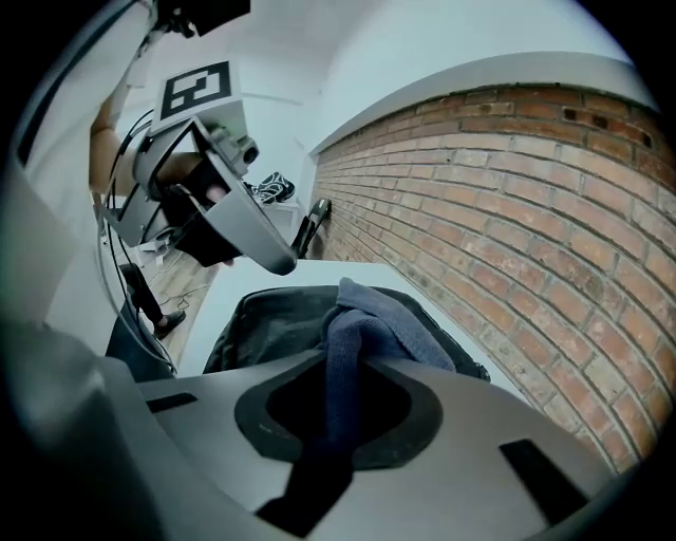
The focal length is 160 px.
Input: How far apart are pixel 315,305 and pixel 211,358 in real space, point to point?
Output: 12.2 cm
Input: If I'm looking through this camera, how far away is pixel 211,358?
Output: 11.6 cm
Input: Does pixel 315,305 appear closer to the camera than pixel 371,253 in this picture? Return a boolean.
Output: true
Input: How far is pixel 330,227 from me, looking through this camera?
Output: 133.8 cm
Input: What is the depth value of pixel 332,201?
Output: 133.3 cm
